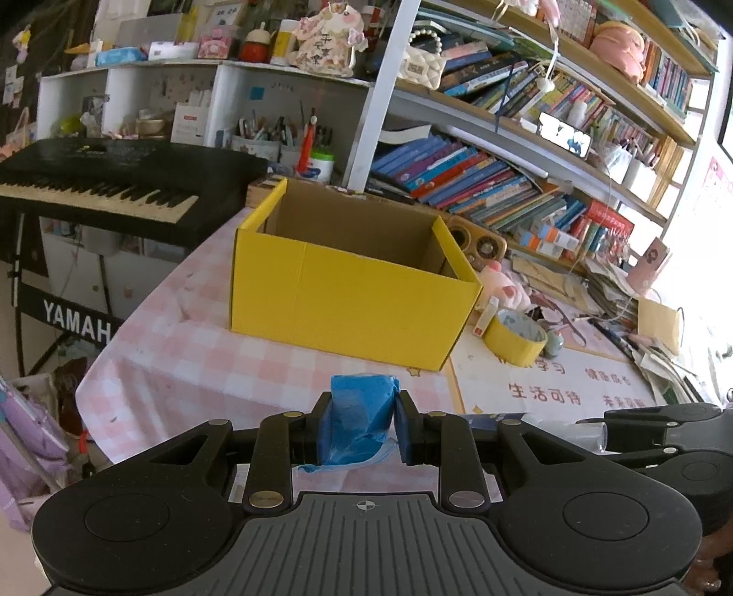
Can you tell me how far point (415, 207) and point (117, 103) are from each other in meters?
0.97

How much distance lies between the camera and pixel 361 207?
47.8cm

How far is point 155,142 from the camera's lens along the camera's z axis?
66.8cm

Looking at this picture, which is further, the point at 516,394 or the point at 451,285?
the point at 516,394

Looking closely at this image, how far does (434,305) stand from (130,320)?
322 mm

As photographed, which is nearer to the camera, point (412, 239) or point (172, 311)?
point (172, 311)

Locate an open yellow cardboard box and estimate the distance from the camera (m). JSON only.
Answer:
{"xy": [347, 293], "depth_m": 0.318}

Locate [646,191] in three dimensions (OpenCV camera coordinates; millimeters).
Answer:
(800, -360, 692)

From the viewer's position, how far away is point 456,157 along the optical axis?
78.2 centimetres

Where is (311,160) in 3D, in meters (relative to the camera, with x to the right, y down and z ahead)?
(-0.139, -0.384, 0.775)

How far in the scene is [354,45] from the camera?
55.3 centimetres

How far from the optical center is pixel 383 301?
325 mm

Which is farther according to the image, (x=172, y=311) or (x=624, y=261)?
(x=624, y=261)

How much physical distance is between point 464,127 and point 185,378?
2.941ft

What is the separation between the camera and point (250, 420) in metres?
0.30

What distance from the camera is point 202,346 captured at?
31.3 centimetres

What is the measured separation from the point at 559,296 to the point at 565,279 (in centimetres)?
14.6

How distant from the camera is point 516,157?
0.75 meters
